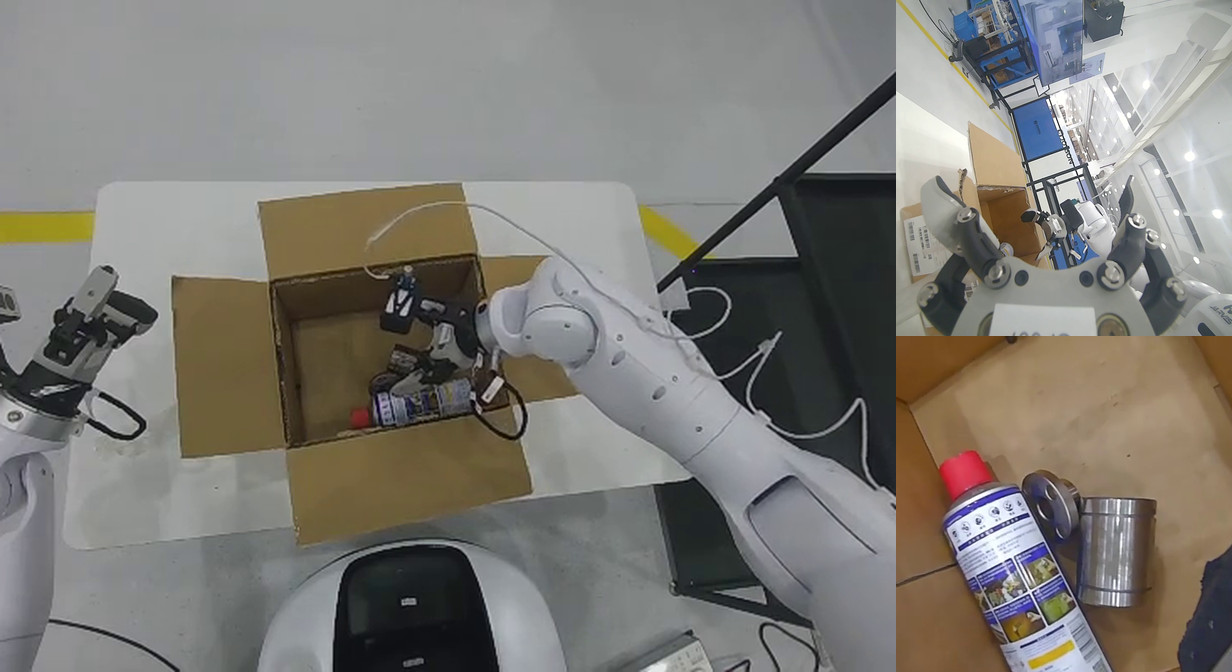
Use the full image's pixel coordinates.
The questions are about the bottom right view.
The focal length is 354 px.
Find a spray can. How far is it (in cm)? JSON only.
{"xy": [1023, 590], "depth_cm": 22.5}
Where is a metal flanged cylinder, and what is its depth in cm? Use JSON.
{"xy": [1112, 557], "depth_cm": 22.5}
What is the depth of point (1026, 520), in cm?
23.7
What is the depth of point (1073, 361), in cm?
26.6
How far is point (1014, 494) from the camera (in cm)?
23.9
